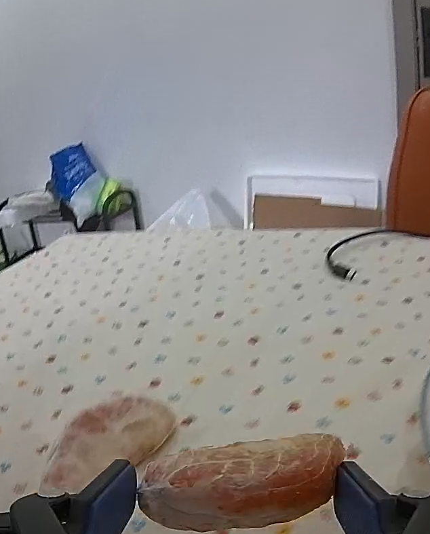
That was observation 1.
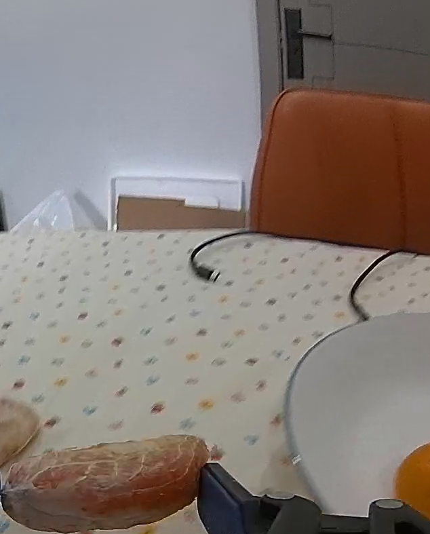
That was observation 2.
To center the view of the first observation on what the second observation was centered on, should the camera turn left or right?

right

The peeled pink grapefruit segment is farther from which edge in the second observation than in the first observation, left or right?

right

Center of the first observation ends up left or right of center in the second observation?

left

